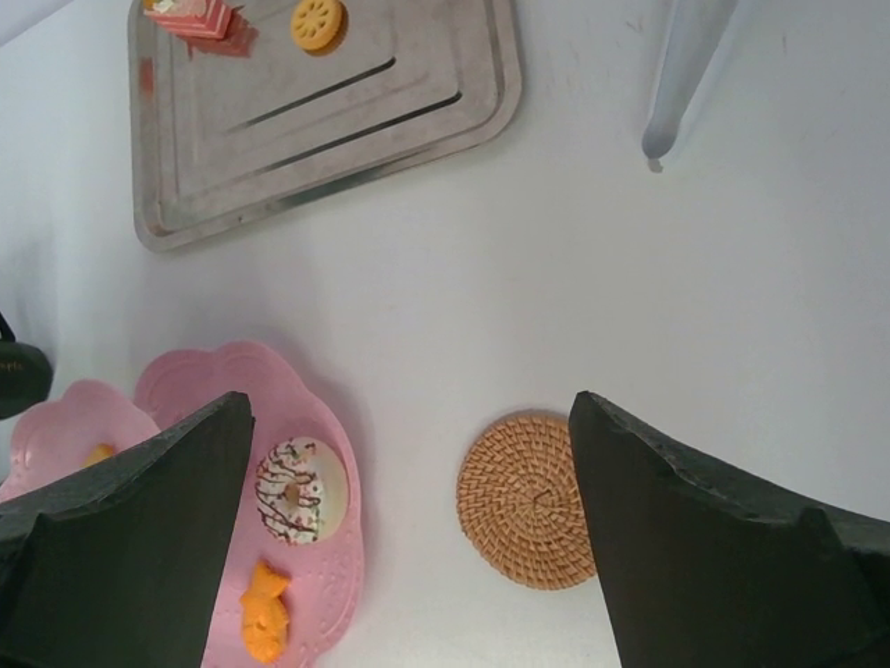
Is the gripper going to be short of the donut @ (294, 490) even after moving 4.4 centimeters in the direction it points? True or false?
True
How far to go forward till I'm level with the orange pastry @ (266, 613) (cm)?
2.8 centimeters
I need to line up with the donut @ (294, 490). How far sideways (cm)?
Left by 7.8 centimeters
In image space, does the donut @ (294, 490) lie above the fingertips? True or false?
False
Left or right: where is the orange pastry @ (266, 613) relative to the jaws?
Left
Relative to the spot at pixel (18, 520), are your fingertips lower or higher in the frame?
Higher
